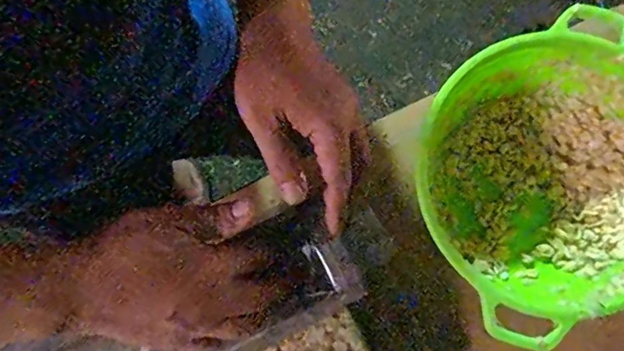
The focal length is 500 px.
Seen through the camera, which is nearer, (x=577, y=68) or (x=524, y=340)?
(x=524, y=340)

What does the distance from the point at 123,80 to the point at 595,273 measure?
405 mm

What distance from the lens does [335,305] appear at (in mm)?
389

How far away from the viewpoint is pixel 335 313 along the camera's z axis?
387mm

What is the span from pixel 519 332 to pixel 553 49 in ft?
0.708

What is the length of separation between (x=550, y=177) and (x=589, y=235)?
0.059 m

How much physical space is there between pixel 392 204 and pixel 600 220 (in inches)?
7.14

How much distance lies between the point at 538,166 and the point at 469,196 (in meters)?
0.067

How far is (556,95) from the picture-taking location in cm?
43.5

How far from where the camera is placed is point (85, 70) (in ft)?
1.299

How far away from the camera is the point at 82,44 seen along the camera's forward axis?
39.1cm

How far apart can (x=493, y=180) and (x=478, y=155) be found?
0.027 meters

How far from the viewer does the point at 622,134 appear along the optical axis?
40.5 cm

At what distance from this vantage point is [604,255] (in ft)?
1.305

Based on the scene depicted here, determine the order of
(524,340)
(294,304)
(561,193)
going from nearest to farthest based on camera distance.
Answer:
1. (524,340)
2. (294,304)
3. (561,193)

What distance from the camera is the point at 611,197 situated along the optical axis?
0.407 metres

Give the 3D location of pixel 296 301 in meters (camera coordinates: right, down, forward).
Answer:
(-0.010, 0.096, 0.386)

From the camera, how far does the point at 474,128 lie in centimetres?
44.0

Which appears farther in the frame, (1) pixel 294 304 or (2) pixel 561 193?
(2) pixel 561 193

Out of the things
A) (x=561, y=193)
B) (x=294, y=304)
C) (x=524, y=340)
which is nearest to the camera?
(x=524, y=340)

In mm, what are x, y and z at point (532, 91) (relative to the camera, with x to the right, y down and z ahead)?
(202, -75, 438)

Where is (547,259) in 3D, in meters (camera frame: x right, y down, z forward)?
(0.208, 0.074, 0.423)
